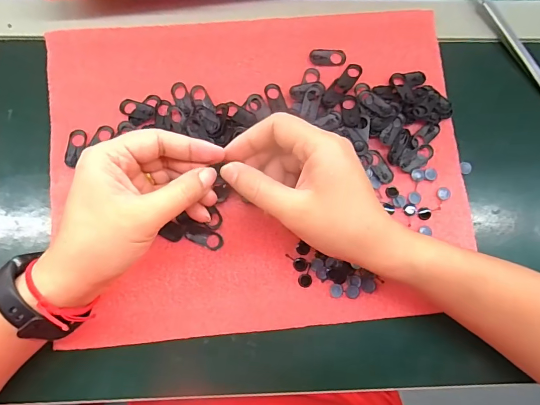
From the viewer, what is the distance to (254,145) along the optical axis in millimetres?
260

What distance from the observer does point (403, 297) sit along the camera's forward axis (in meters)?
0.305

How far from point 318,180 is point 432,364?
194 millimetres

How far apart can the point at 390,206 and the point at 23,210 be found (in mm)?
304

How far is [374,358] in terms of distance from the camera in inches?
12.05

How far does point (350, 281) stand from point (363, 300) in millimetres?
18

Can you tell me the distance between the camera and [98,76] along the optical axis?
0.322 meters

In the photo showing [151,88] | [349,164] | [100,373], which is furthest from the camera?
[151,88]

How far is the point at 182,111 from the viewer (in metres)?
0.319

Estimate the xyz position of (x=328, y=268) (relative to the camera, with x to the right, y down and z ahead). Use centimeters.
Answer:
(4.7, 5.3, 30.5)

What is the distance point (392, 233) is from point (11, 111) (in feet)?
1.057

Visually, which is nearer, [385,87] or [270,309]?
[270,309]

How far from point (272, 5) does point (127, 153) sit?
205 millimetres

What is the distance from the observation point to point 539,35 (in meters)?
0.360

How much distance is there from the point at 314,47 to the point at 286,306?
0.222 m

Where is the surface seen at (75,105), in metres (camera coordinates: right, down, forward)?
(-0.163, -0.081, 0.318)

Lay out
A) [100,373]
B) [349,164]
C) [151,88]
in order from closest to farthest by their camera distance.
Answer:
[349,164]
[100,373]
[151,88]

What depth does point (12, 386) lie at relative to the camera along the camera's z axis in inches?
10.75

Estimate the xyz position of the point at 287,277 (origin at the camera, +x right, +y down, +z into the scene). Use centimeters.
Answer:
(1.4, 6.0, 30.4)

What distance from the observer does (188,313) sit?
11.62 inches

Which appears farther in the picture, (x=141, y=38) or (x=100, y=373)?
(x=141, y=38)

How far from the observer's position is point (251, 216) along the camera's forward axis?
1.026 feet
